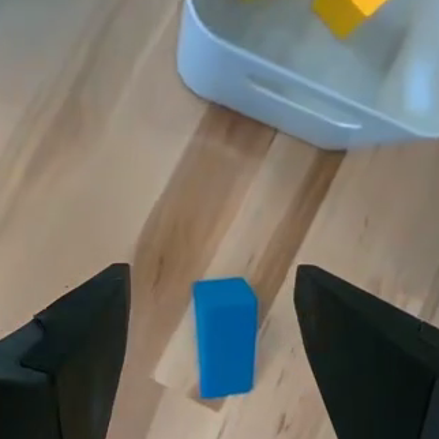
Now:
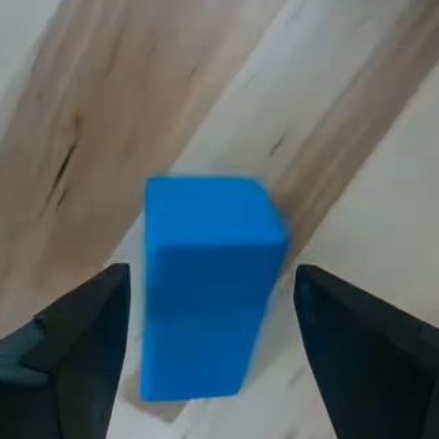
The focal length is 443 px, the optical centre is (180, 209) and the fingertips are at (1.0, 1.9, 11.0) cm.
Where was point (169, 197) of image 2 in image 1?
[203, 289]
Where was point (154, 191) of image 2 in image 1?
[196, 287]
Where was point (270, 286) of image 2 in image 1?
[256, 331]
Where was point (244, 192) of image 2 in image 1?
[237, 283]
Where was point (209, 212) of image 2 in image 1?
[224, 293]
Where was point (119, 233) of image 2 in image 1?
[183, 311]
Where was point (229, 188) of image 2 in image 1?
[230, 282]
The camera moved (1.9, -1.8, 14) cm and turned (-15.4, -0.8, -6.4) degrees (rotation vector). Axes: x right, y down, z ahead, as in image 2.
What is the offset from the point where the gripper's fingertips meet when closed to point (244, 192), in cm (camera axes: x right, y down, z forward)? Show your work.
In image 1: (237, 283)
Lens distortion: small
Corrected for the turn = (237, 283) rotated by (15.4, 0.8, 6.4) degrees = (241, 170)
Disparity in y = 170 - 192 = -22 px
Pixels from centre = 170 - 209 = -39 px
Depth = (focal length * move down - pixels from centre * move ahead) / disparity = (443 * (-1.8) - (-39) * 14) / (-22) = (-797.4 - (-546)) / (-22) = -251.4 / (-22) = 11.4 cm
Right of the camera = (x - centre x) * depth / focal length = (244 - 180) * 11.4 / 443 = 1.6 cm
Down from the camera = (y - centre y) * depth / focal length = (192 - 209) * 11.4 / 443 = -0.4 cm
Offset = (right, down, depth) - fingertips = (1.6, -0.4, 11.4) - (1.0, 1.9, 11.0) = (0.6, -2.3, 0.4) cm
If I closed now, would that point be between the fingertips? no
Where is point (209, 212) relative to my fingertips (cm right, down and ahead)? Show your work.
In image 1: (224, 293)
Lens distortion: small
Corrected for the turn = (224, 293) rotated by (15.4, 0.8, 6.4) degrees = (227, 178)
Disparity in y = 178 - 212 = -34 px
Pixels from centre = 178 - 209 = -31 px
Depth = (focal length * move down - pixels from centre * move ahead) / disparity = (443 * (-1.8) - (-31) * 14) / (-34) = (-797.4 - (-434)) / (-34) = -363.4 / (-34) = 10.7 cm
Right of the camera = (x - centre x) * depth / focal length = (209 - 180) * 10.7 / 443 = 0.7 cm
Down from the camera = (y - centre y) * depth / focal length = (212 - 209) * 10.7 / 443 = 0.1 cm
Offset = (right, down, depth) - fingertips = (0.7, 0.1, 10.7) - (1.0, 1.9, 11.0) = (-0.3, -1.8, -0.3) cm
If I closed now, would that point be between the fingertips? no
